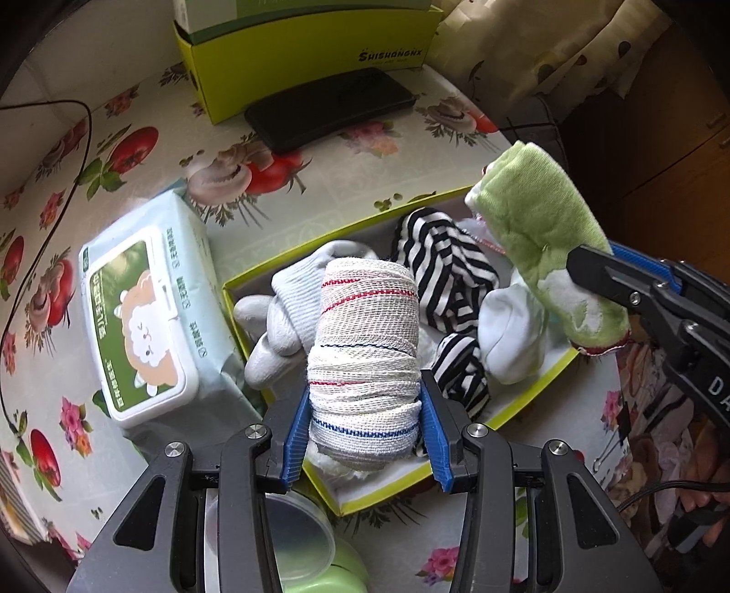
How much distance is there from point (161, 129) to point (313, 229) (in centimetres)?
22.1

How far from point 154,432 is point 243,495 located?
9.5 cm

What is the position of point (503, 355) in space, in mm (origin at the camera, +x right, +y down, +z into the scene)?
(87, 30, 155)

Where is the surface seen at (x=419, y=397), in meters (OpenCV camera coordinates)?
(0.022, 0.036, 0.104)

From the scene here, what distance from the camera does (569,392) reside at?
0.206m

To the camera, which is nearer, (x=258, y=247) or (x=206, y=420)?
(x=206, y=420)

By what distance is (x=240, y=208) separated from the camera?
0.191 meters

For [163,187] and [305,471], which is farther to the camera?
[163,187]

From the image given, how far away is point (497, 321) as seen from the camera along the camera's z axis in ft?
0.545

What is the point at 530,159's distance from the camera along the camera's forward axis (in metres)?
0.089

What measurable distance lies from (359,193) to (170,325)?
16.4 cm

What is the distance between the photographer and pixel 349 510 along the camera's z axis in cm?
13.1

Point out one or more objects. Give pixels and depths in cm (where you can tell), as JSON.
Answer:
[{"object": "rolled white cloth", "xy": [365, 346], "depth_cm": 9.7}, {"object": "flowered table", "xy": [136, 151]}]

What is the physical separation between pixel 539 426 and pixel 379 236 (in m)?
0.209

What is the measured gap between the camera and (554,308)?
0.124m

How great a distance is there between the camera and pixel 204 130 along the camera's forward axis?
20.0cm

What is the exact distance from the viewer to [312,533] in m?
0.105

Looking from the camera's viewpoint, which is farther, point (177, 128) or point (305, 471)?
point (177, 128)
